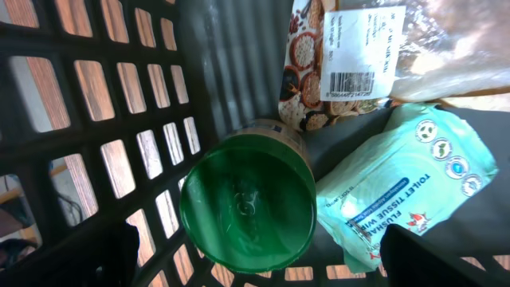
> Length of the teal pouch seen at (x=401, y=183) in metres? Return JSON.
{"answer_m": 0.110}
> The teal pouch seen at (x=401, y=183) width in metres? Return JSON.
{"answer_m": 0.067}
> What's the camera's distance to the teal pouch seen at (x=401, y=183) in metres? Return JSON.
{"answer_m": 0.159}
